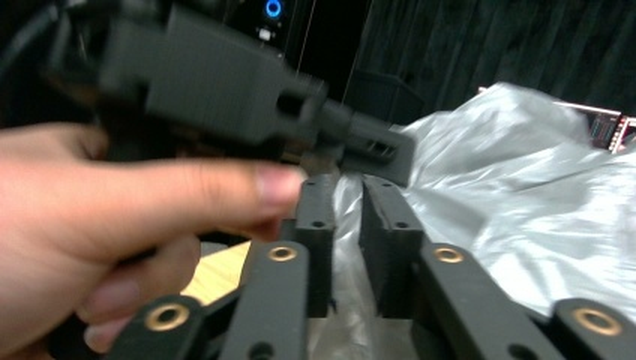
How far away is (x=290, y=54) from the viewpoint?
1.41m

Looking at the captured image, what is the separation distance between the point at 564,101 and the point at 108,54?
214.5cm

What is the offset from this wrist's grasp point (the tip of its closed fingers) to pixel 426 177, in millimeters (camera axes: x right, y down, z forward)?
(46, -8, 51)

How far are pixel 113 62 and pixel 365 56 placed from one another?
7.854ft

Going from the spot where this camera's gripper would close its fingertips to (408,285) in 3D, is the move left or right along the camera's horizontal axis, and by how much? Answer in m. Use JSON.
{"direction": "right", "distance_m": 0.018}

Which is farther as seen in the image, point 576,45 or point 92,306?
point 576,45

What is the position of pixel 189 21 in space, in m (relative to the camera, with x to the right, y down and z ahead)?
(-0.026, -0.033, 0.067)

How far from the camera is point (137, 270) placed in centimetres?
8.6

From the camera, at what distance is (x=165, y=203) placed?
7.4 centimetres

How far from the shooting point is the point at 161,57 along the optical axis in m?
0.07

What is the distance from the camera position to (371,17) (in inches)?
88.50

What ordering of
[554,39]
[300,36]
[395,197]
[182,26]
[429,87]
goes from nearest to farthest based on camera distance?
[182,26] → [395,197] → [300,36] → [554,39] → [429,87]

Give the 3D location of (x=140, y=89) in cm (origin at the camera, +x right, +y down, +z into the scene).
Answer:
(-3.8, -1.9, 6.9)

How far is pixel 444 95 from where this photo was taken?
201.1cm

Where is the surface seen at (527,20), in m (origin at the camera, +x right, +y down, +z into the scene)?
(1.151, -0.875, 1.774)

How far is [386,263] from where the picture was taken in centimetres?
9.5

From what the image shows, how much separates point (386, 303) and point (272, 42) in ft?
4.61

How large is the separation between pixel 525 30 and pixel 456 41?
0.35 metres

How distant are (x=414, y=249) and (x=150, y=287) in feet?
0.24

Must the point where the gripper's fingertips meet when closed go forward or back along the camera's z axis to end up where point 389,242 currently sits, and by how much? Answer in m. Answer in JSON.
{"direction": "back", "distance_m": 0.019}

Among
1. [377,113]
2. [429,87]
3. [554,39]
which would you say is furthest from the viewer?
[429,87]

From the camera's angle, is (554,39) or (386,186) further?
(554,39)

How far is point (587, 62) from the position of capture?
5.399 ft

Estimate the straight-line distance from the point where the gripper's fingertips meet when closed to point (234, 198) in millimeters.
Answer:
43

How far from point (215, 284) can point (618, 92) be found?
6.716 ft

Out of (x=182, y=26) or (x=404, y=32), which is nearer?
(x=182, y=26)

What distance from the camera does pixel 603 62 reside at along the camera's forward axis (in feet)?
5.29
